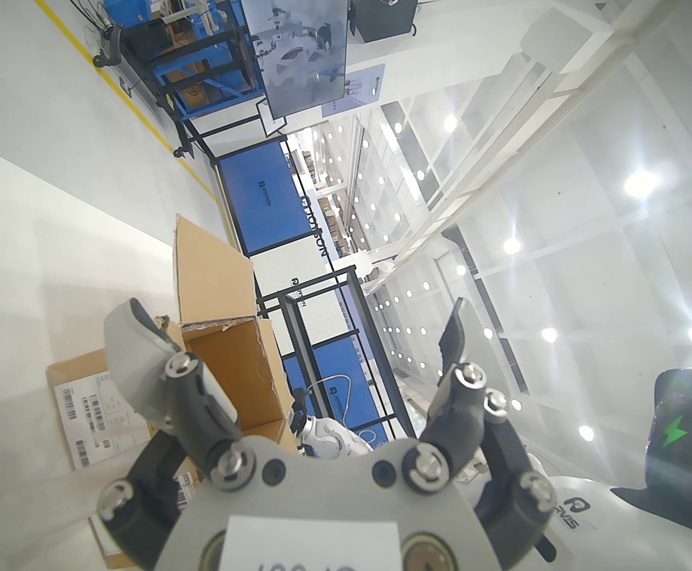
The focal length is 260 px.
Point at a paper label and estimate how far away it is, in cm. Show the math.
Position in the image: (101, 427)
Edge pixels: (90, 375), (113, 455)
Apparent span = √((113 - 90)² + (455 - 375)²) = 83 px
Actual span ≈ 8.6 cm
Depth = focal length · actual span / apparent span = 260 · 8.6 / 83 = 26.9 cm
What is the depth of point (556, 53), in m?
2.99
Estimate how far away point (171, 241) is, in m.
1.93
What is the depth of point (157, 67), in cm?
211.9
